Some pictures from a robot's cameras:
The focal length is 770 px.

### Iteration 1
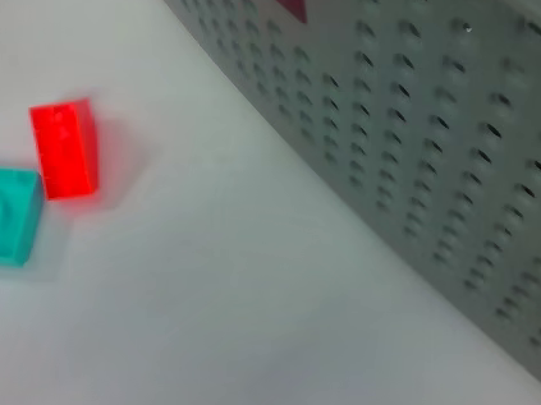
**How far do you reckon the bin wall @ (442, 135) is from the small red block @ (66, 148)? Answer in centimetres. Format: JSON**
{"estimate_cm": 14.2}

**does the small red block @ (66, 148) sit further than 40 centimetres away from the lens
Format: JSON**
{"estimate": false}

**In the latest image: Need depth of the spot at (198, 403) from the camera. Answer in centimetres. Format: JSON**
{"estimate_cm": 23.2}

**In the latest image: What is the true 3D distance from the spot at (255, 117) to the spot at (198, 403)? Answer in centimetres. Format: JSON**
{"estimate_cm": 9.7}


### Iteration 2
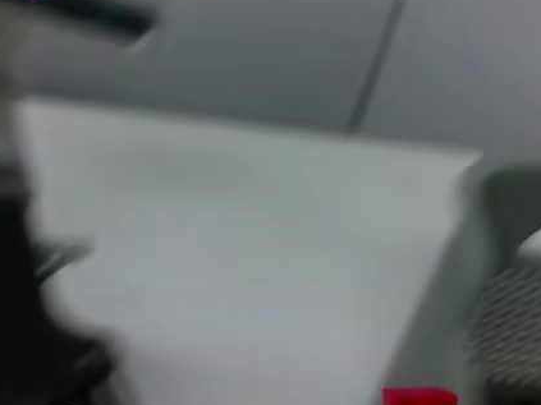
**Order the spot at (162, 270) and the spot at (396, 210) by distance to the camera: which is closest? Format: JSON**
{"estimate": "spot at (162, 270)"}

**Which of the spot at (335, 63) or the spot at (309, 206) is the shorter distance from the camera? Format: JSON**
{"estimate": "spot at (309, 206)"}


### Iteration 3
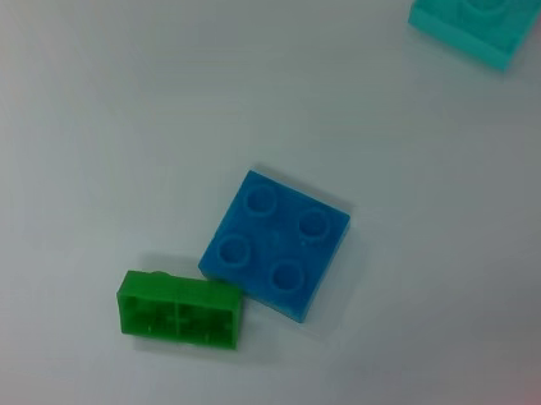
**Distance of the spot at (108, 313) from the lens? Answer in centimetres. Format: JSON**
{"estimate_cm": 21.1}

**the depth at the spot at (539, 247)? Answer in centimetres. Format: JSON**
{"estimate_cm": 21.0}

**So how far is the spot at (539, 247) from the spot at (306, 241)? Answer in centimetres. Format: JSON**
{"estimate_cm": 6.3}

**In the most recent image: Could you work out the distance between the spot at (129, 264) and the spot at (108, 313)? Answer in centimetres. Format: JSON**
{"estimate_cm": 1.5}


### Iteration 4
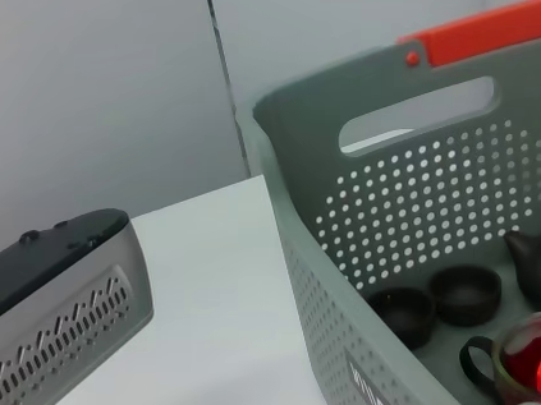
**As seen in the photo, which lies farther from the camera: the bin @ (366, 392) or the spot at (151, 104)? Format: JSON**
{"estimate": "spot at (151, 104)"}

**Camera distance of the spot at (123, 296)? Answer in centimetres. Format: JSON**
{"estimate_cm": 30.1}

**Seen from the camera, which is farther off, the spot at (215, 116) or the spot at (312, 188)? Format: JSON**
{"estimate": "spot at (215, 116)"}

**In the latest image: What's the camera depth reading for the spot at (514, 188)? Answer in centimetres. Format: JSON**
{"estimate_cm": 54.1}

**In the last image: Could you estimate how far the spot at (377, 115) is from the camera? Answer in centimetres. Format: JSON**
{"estimate_cm": 83.0}

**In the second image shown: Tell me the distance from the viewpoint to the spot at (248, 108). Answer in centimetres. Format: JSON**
{"estimate_cm": 78.1}

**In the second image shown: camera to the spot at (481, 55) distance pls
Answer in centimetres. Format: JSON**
{"estimate_cm": 73.3}

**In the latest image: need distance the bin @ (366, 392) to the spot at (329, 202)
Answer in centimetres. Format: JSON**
{"estimate_cm": 16.7}

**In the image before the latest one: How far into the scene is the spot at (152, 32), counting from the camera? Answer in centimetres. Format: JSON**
{"estimate_cm": 23.6}

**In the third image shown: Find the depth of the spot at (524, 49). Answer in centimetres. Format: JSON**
{"estimate_cm": 22.7}

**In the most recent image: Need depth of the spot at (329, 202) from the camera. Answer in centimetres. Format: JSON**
{"estimate_cm": 49.8}

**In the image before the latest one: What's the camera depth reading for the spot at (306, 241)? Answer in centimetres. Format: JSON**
{"estimate_cm": 20.0}

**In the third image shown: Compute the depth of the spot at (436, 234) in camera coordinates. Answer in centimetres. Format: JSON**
{"estimate_cm": 21.3}

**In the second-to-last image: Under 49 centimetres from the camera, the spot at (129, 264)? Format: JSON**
{"estimate": true}

